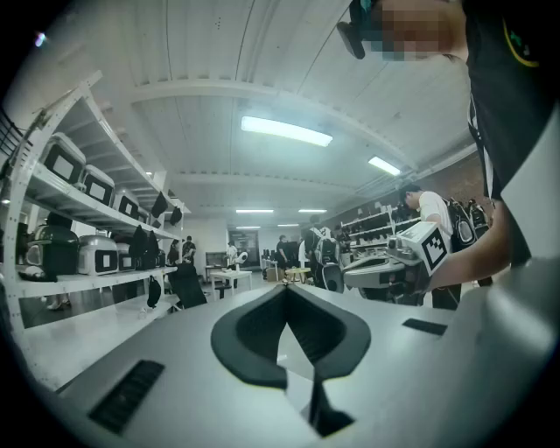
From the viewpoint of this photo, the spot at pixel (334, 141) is 201 centimeters away.
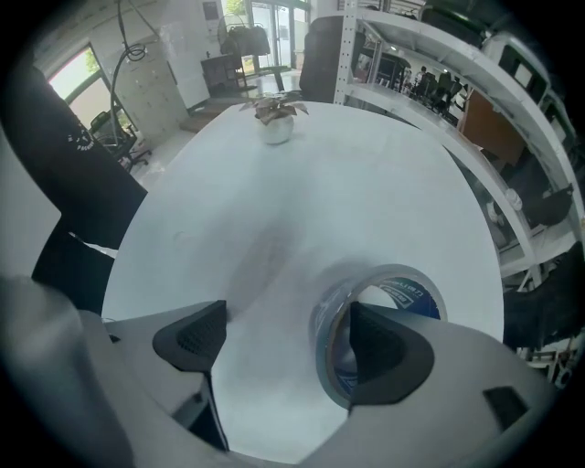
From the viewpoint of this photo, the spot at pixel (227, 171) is 18 centimeters away.
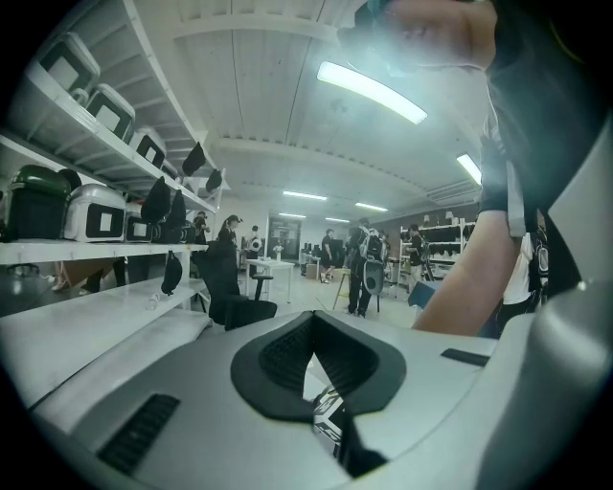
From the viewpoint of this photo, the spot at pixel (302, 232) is 518 centimeters away.
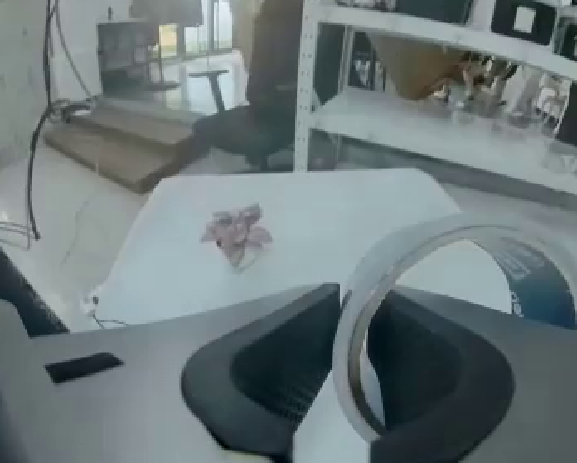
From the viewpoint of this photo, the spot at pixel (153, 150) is 173 centimeters away.
